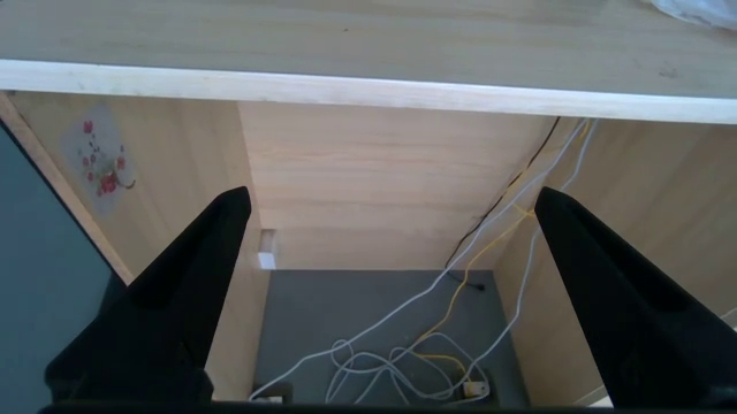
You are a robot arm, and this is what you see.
[request] How big is the depth gap between the point at (295, 212) and the point at (670, 123)? Tell me briefly.
[reply] Around 38.2 cm, I think.
[request] In this image, which is closer: the point at (121, 237) or the point at (252, 305)? Tell me briefly.
[reply] Going with the point at (121, 237).
[request] What's the depth of the point at (245, 94) in this frame? Tell me briefly.
[reply] 22.5 cm.
[request] What's the distance between the point at (627, 184) and the point at (670, 123)? Tell me briefly.
[reply] Around 13.1 cm, point to point.
[request] What distance is the point at (666, 259) from the camera at? Tell me briefly.
[reply] Its depth is about 64.4 cm.
